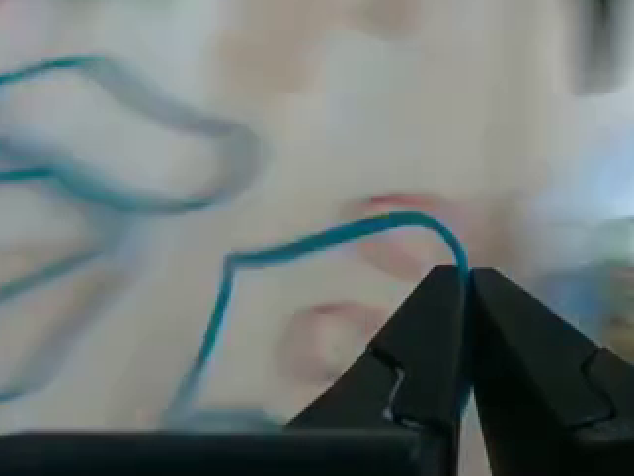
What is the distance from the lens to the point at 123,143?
24.3cm

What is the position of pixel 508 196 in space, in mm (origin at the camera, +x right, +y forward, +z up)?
(91, 296, 20)

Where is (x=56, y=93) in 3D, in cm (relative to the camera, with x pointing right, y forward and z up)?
(-9.0, 23.9, 5.1)

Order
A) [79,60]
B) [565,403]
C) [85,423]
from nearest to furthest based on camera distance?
[565,403], [85,423], [79,60]

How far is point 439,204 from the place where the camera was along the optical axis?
28.2cm

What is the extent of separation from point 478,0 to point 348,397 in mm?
305

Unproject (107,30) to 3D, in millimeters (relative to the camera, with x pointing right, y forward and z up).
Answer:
(-77, 251, 78)

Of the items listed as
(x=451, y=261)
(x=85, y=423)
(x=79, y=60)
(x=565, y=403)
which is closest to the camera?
(x=565, y=403)

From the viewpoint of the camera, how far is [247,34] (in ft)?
0.889

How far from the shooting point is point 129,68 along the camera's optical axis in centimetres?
25.1

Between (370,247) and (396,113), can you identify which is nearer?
(370,247)

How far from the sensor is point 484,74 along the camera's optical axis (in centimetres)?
31.1

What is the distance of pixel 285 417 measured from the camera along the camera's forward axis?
237 millimetres

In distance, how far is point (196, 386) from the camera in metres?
0.230

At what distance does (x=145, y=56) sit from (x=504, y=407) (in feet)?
0.697

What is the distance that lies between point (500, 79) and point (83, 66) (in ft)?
0.625

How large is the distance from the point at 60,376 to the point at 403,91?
177mm

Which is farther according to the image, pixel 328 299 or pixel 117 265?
pixel 328 299

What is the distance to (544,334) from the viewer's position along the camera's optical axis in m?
0.077

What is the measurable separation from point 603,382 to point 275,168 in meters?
0.204

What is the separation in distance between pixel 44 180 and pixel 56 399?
2.82 inches

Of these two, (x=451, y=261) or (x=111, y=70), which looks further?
(x=451, y=261)

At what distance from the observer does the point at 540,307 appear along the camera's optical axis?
0.282ft
